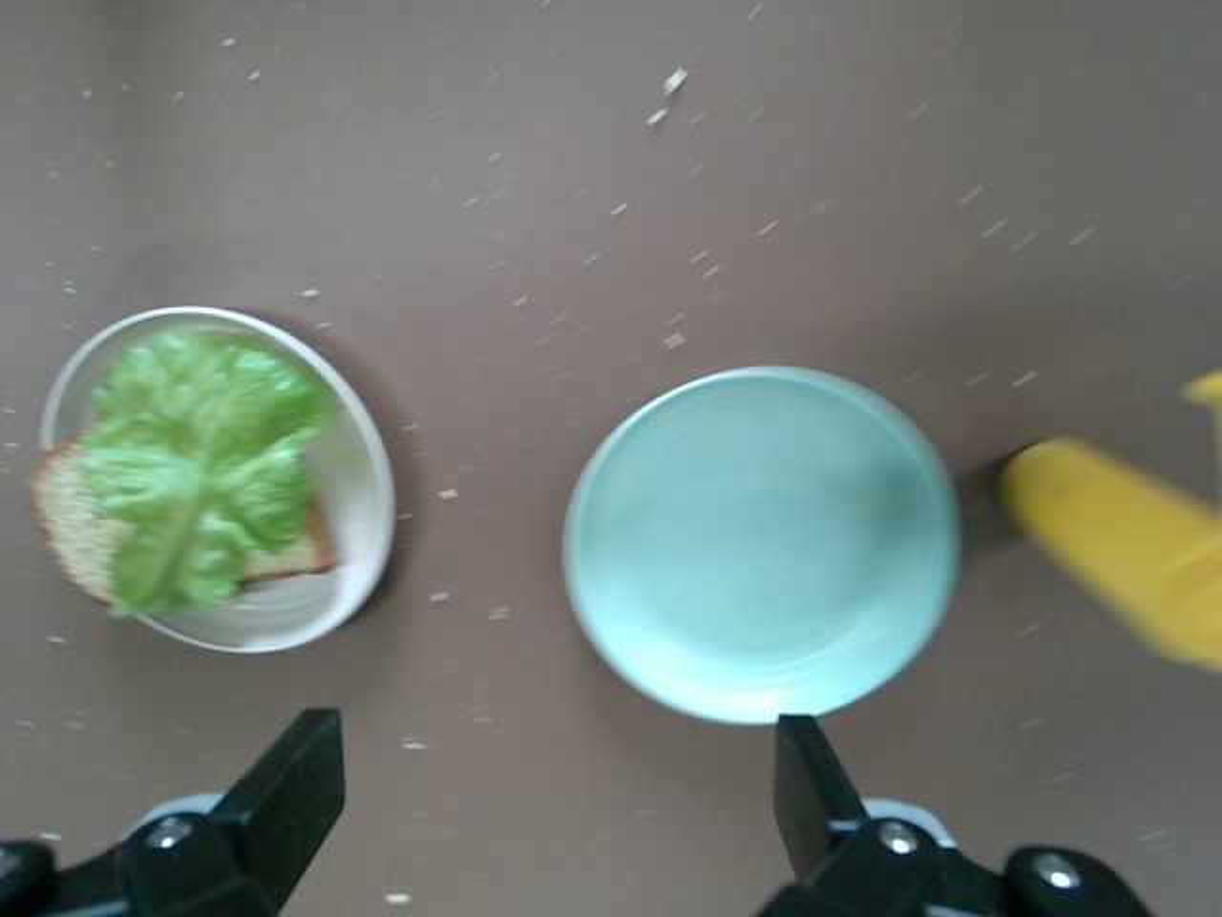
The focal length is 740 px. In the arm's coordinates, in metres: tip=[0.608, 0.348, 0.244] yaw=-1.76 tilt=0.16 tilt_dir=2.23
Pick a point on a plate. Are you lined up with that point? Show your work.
Plate: at (760, 526)
Where the gripper would land: (638, 470)
Error right in the image ≈ 0.065 m
Error up in the image ≈ -0.033 m
Image right, in the arm's axes = (cos(yaw), sin(yaw)) = (cos(-1.76), sin(-1.76)) = (-0.188, -0.982)
Image up, in the arm's axes = (-sin(yaw), cos(yaw)) = (0.982, -0.188)
Move = error right × image right + error up × image up = 0.065 × (-0.188, -0.982) + (-0.033) × (0.982, -0.188) = (-0.045, -0.058) m
Goal = tip + move = (0.608, 0.348) + (-0.045, -0.058) = (0.563, 0.290) m
Length of the move = √((-0.045)² + (-0.058)²) = 0.073 m
Lined up (within 0.02 m)? 0.073 ≥ 0.02, so no
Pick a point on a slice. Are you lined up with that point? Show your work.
Slice: at (83, 535)
Where the gripper would land: (638, 470)
Error right in the image ≈ -0.306 m
Error up in the image ≈ -0.034 m
Image right, in the arm's axes = (cos(yaw), sin(yaw)) = (cos(-1.76), sin(-1.76)) = (-0.188, -0.982)
Image up, in the arm's axes = (-sin(yaw), cos(yaw)) = (0.982, -0.188)
Move = error right × image right + error up × image up = -0.306 × (-0.188, -0.982) + (-0.034) × (0.982, -0.188) = (0.024, 0.307) m
Goal = tip + move = (0.608, 0.348) + (0.024, 0.307) = (0.632, 0.655) m
Length of the move = √(0.024² + 0.307²) = 0.308 m
Lined up (within 0.02 m)? 0.308 ≥ 0.02, so no
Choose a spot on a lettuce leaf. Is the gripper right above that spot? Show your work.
Lettuce leaf: at (210, 415)
Where the gripper would land: (638, 470)
Error right in the image ≈ -0.222 m
Error up in the image ≈ 0.033 m
Image right, in the arm's axes = (cos(yaw), sin(yaw)) = (cos(-1.76), sin(-1.76)) = (-0.188, -0.982)
Image up, in the arm's axes = (-sin(yaw), cos(yaw)) = (0.982, -0.188)
Move = error right × image right + error up × image up = -0.222 × (-0.188, -0.982) + 0.033 × (0.982, -0.188) = (0.074, 0.212) m
Goal = tip + move = (0.608, 0.348) + (0.074, 0.212) = (0.682, 0.560) m
Length of the move = √(0.074² + 0.212²) = 0.225 m
Lined up (within 0.02 m)? 0.225 ≥ 0.02, so no
